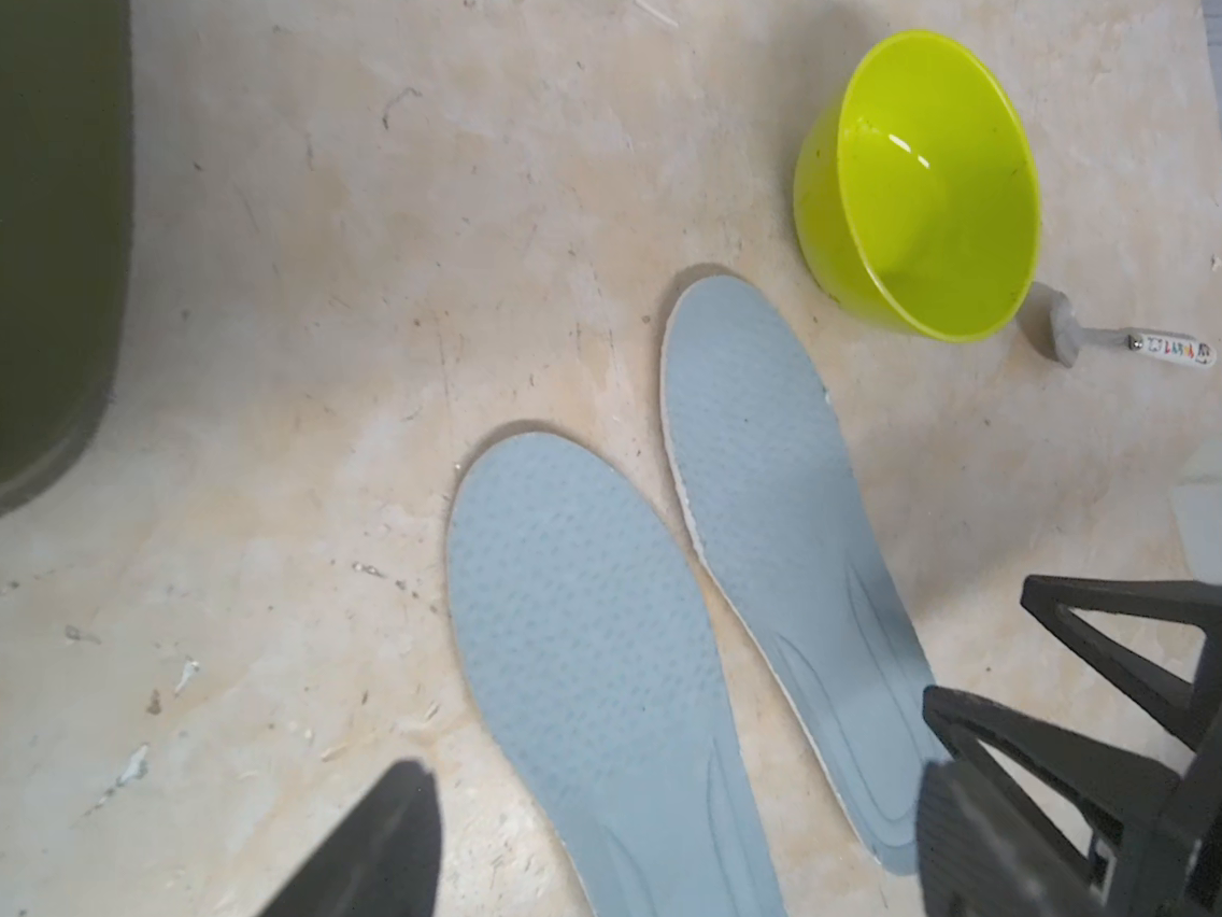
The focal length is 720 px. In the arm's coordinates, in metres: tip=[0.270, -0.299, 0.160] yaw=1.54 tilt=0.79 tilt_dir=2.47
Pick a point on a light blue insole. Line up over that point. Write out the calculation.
Light blue insole: at (572, 592)
Where the gripper would land: (405, 609)
Offset right in the image: about 0.052 m
Offset up in the image: about 0.001 m
Image right, in the arm's axes = (cos(yaw), sin(yaw)) = (cos(1.54), sin(1.54)) = (0.031, 1.000)
Image up, in the arm's axes = (-sin(yaw), cos(yaw)) = (-1.000, 0.031)
Move = offset right * image right + offset up * image up = 0.052 * (0.031, 1.000) + 0.001 * (-1.000, 0.031) = (0.001, 0.052) m
New position = tip + move = (0.270, -0.299) + (0.001, 0.052) = (0.271, -0.247) m
Distance to move = sqrt(0.001^2 + 0.052^2) = 0.052 m
Already lined up (within 0.02 m)? 0.052 >= 0.02, so no
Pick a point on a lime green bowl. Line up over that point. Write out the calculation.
Lime green bowl: at (917, 197)
Where the gripper would land: (405, 609)
Offset right in the image: about 0.207 m
Offset up in the image: about 0.150 m
Image right, in the arm's axes = (cos(yaw), sin(yaw)) = (cos(1.54), sin(1.54)) = (0.031, 1.000)
Image up, in the arm's axes = (-sin(yaw), cos(yaw)) = (-1.000, 0.031)
Move = offset right * image right + offset up * image up = 0.207 * (0.031, 1.000) + 0.150 * (-1.000, 0.031) = (-0.144, 0.212) m
New position = tip + move = (0.270, -0.299) + (-0.144, 0.212) = (0.126, -0.087) m
Distance to move = sqrt((-0.144)^2 + 0.212^2) = 0.256 m
Already lined up (within 0.02 m)? 0.256 >= 0.02, so no
